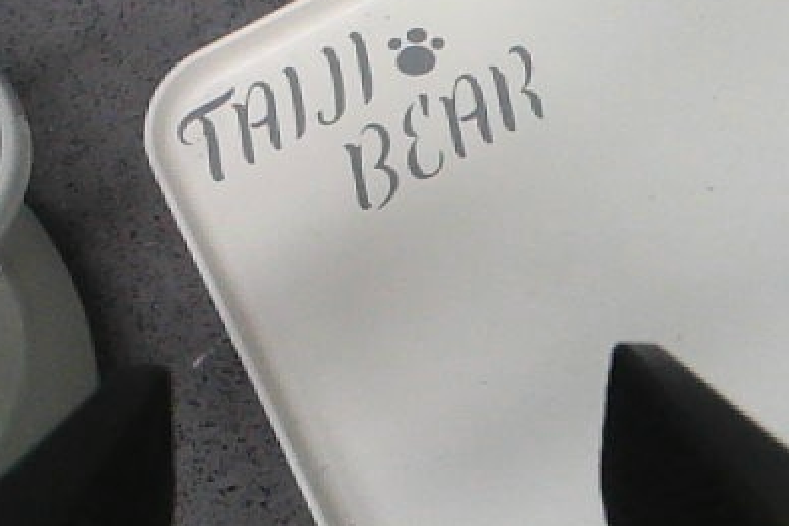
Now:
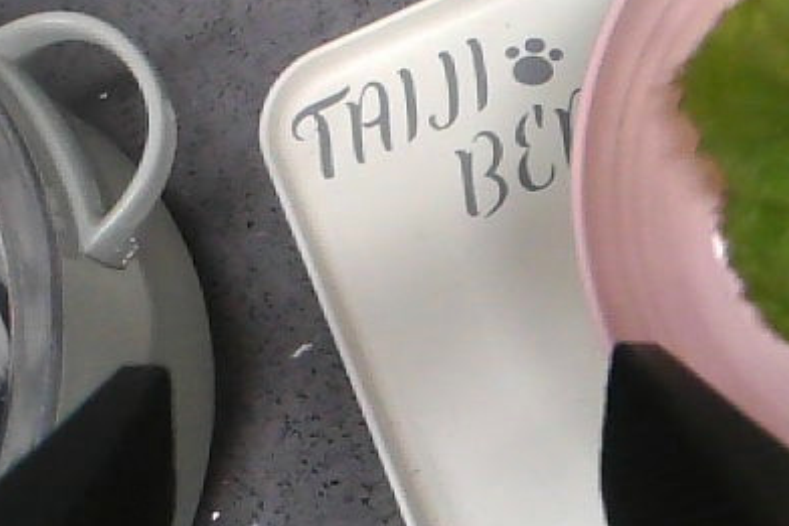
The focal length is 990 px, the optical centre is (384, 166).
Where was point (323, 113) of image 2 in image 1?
[209, 116]
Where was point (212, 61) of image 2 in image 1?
[86, 70]
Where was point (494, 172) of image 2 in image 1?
[383, 163]
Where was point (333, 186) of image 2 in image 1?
[223, 188]
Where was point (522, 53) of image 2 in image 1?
[404, 44]
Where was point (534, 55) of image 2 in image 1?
[416, 45]
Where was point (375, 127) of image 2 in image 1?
[262, 127]
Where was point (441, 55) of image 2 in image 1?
[325, 50]
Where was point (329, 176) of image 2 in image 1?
[218, 179]
